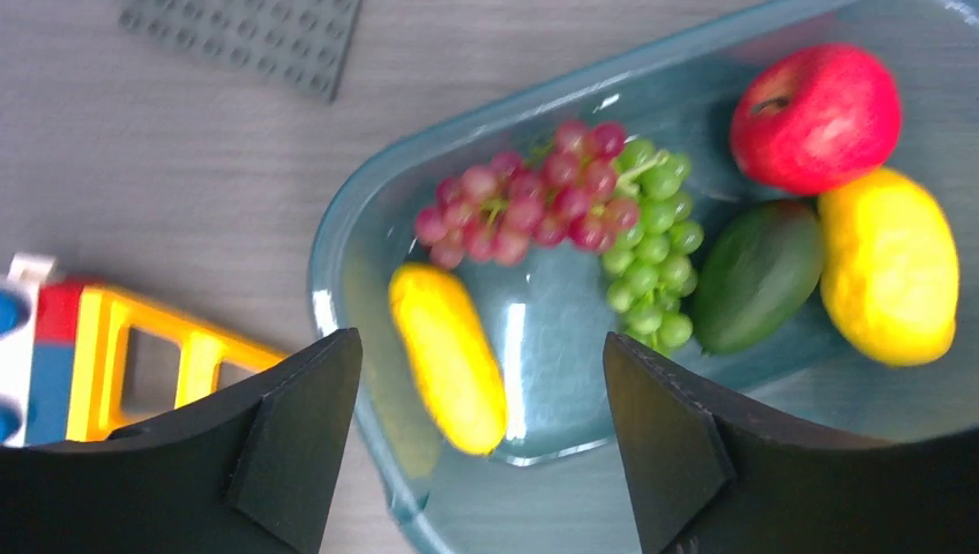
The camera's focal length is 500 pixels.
(1) Which lies at a greater distance from the gripper's fingertips, the red apple at (817, 114) or the yellow fruit at (433, 311)? Format: JSON
Solution: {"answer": "red apple"}
(2) vertically in the picture, does the dark green fruit at (765, 259) go down or up to reach the red apple at (817, 114)? Format: JSON
Solution: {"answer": "up"}
(3) Locate the dark green fruit at (765, 259) first; is the yellow fruit at (433, 311) on its left or right side in the image? Format: JSON
Solution: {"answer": "left"}
(4) Along the gripper's pointing axis, does a displacement of 50 mm bring the fingertips beyond the plane level with the dark green fruit at (765, 259)? Format: JSON
Solution: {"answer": false}
